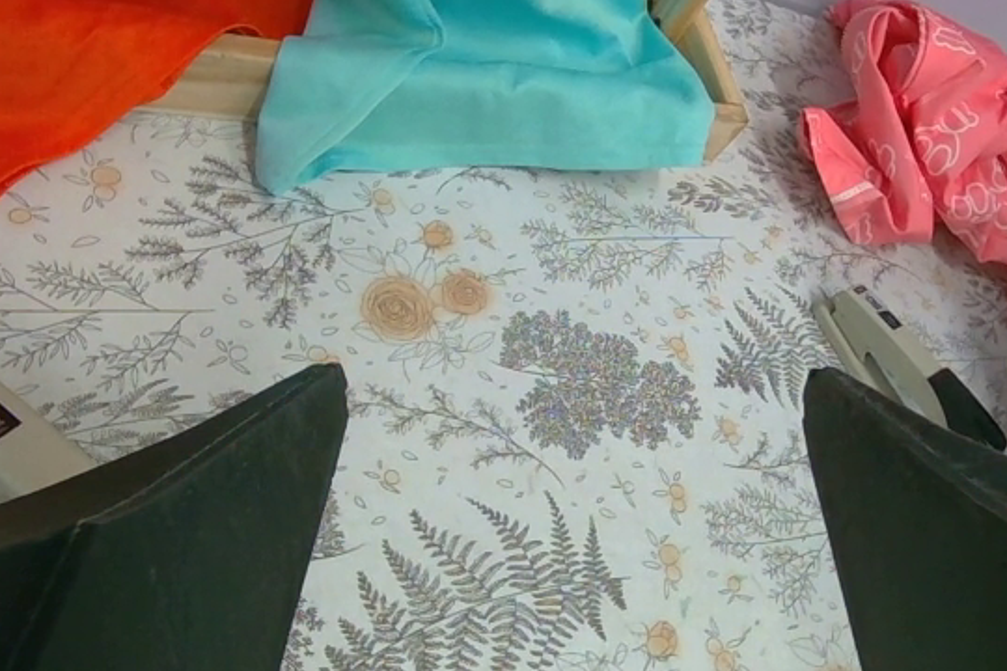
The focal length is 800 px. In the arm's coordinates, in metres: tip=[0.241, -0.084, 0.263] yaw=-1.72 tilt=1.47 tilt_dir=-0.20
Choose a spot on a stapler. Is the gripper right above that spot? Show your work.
Stapler: pixel (882, 353)
Going straight down, the gripper lands at: (327, 620)
Gap right in the picture ~ 0.333 m
Gap up in the picture ~ 0.194 m
Picture right, in the arm's axes = (cos(yaw), sin(yaw)) = (cos(-1.72), sin(-1.72)) = (-0.149, -0.989)
Picture up, in the arm's axes = (-sin(yaw), cos(yaw)) = (0.989, -0.149)
Move = gap right * picture right + gap up * picture up = 0.333 * (-0.149, -0.989) + 0.194 * (0.989, -0.149) = (0.142, -0.358) m
Goal = tip + move = (0.241, -0.084) + (0.142, -0.358) = (0.383, -0.442) m
Distance to move = sqrt(0.142**2 + (-0.358)**2) = 0.385 m
Lined up (within 0.02 m)? 0.385 >= 0.02, so no
